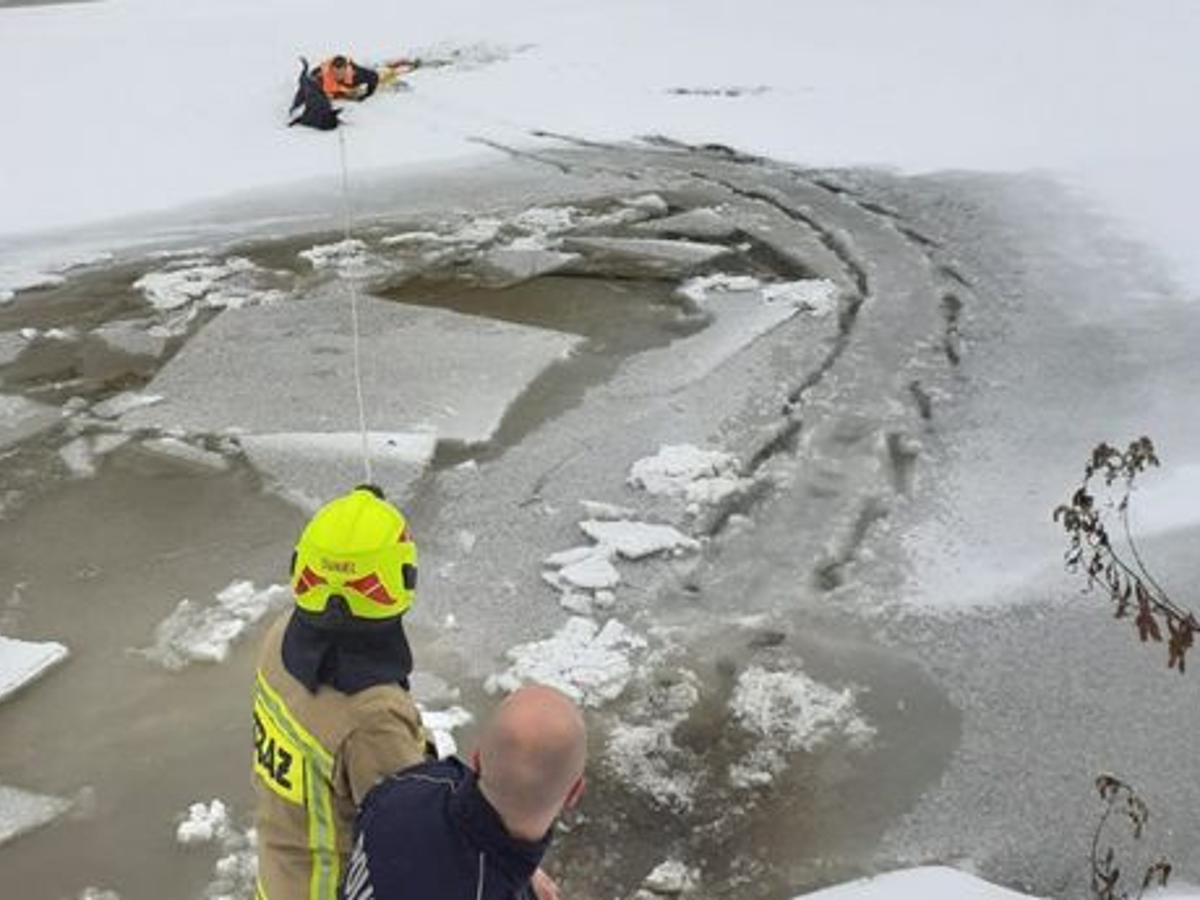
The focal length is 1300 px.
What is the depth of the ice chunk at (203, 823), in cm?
378.7
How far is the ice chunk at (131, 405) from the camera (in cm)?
647.7
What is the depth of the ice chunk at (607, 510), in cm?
527.3
